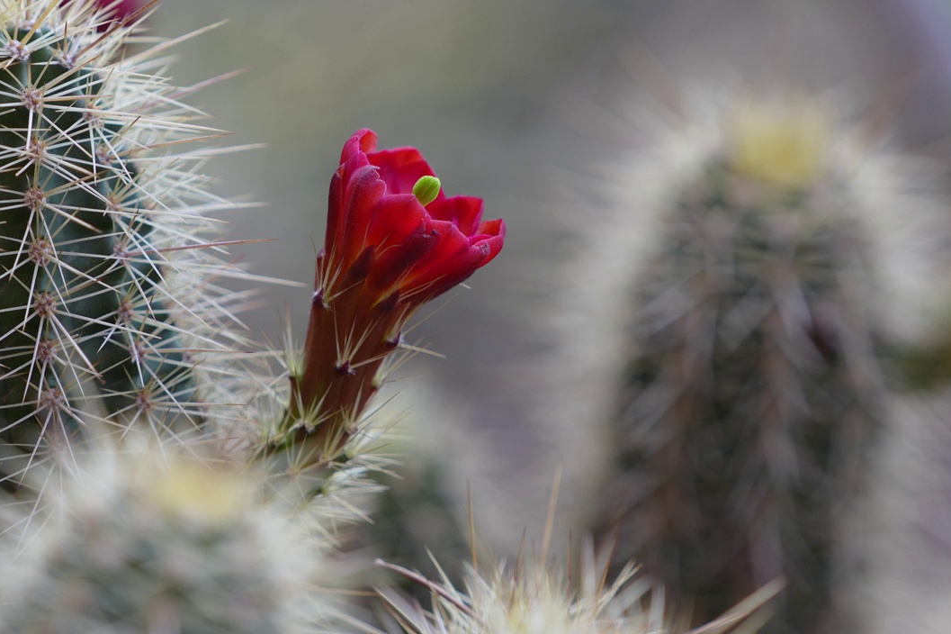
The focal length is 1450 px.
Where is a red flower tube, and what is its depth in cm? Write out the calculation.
Position in the image: (379, 276)
Edges: (311, 435), (425, 160)
Size in pixels = sqrt((425 - 311)**2 + (435 - 160)**2) = 298 px
Actual size ~ 4.8 cm
Distance from the camera = focal length * actual size / size in pixels = 1450 * 4.8 / 298 = 23.4 cm
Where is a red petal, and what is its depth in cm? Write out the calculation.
Position in the image: (358, 212)
Edges: (342, 262), (372, 167)
Size in pixels = sqrt((372 - 342)**2 + (262 - 167)**2) = 100 px
Actual size ~ 1.6 cm
Distance from the camera = focal length * actual size / size in pixels = 1450 * 1.6 / 100 = 23.2 cm
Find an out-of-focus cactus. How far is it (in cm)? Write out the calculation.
Position in the image: (558, 612)
Edges: (392, 610), (762, 616)
Size in pixels = sqrt((762 - 392)**2 + (616 - 610)**2) = 370 px
Actual size ~ 6.6 cm
Distance from the camera = focal length * actual size / size in pixels = 1450 * 6.6 / 370 = 25.9 cm
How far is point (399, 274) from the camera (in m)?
0.227
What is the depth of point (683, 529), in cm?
36.0
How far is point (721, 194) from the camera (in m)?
0.361
